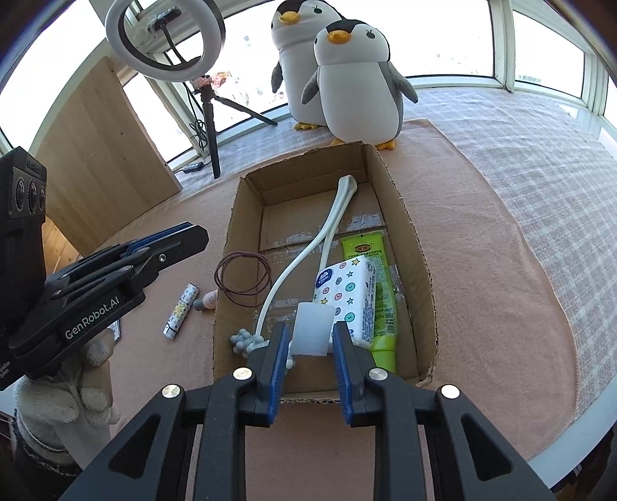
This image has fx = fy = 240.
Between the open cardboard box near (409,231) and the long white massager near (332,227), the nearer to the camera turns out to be the open cardboard box.
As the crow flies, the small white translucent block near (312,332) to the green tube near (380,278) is 0.12 meters.
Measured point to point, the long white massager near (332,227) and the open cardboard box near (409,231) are 0.09 meters apart.
